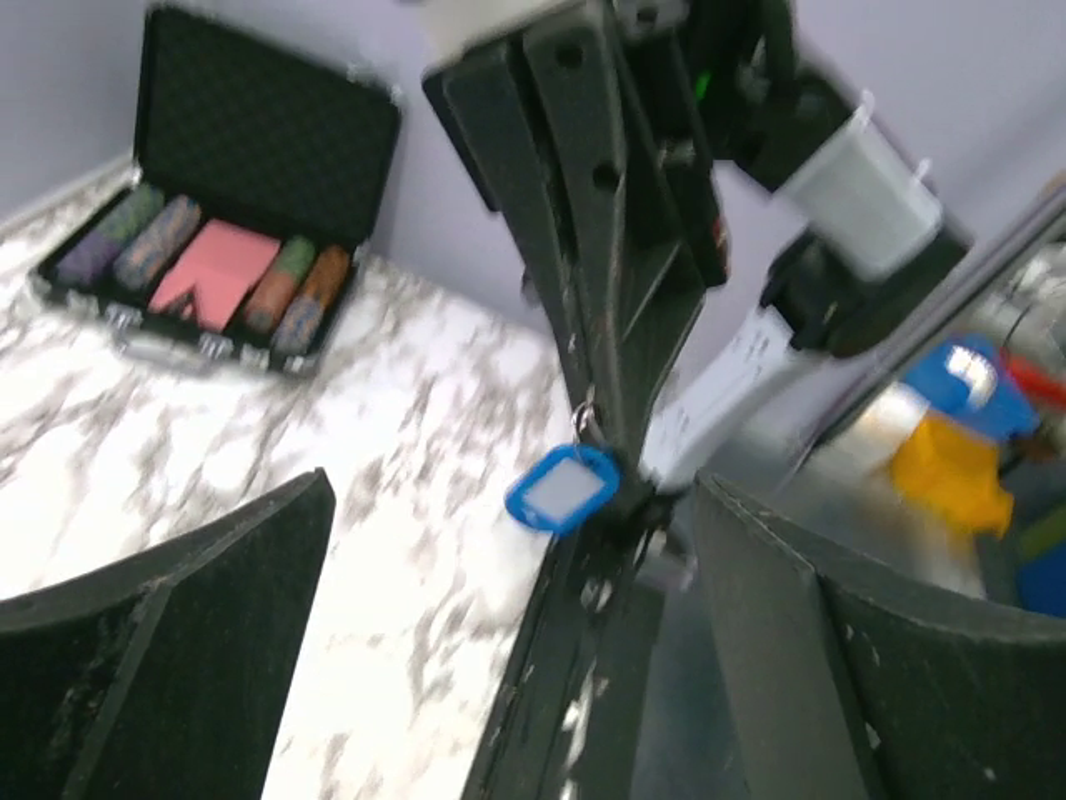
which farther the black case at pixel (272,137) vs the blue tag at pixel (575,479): black case
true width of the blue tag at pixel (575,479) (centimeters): 2.3
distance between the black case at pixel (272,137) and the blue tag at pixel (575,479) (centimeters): 78.6
